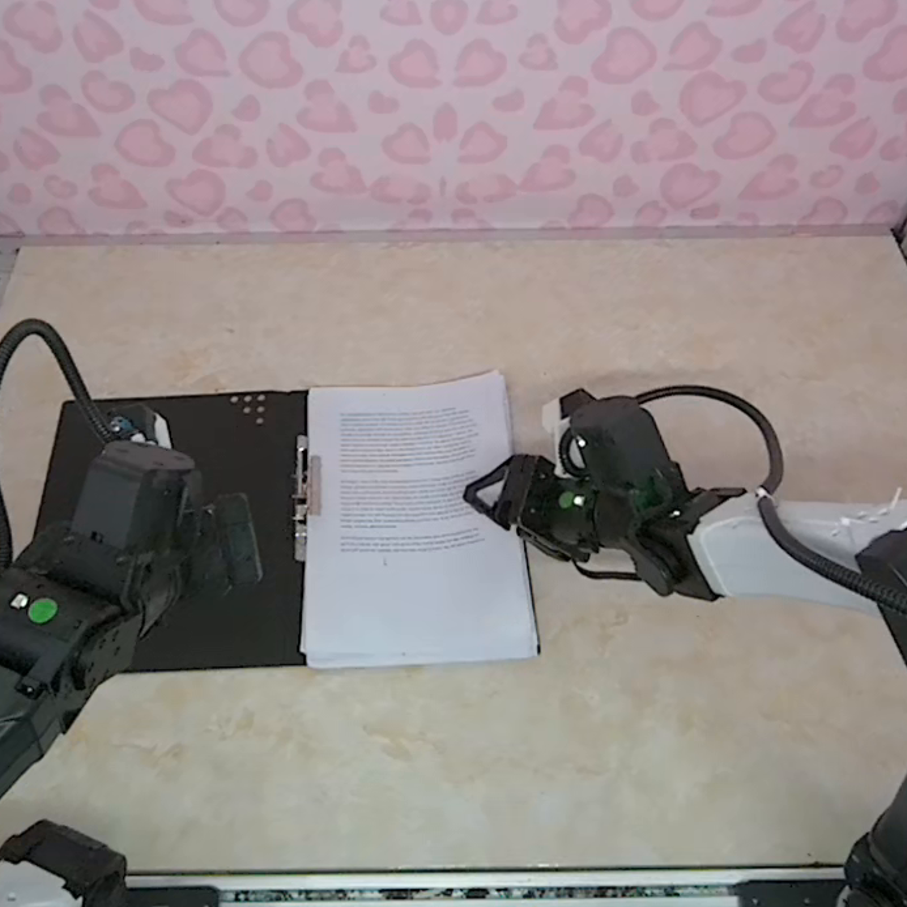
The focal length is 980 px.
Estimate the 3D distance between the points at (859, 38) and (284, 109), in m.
0.635
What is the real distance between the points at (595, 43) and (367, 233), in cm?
37.0
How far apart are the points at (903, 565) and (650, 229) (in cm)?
79.9
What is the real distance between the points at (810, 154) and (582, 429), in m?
0.610
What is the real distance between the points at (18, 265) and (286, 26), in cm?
46.4
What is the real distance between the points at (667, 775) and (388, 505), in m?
0.347
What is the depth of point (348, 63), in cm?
108.1
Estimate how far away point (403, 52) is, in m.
1.075
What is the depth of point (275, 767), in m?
0.840
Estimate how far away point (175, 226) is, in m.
1.263
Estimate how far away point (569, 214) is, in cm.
125.4
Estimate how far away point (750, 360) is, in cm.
110.8
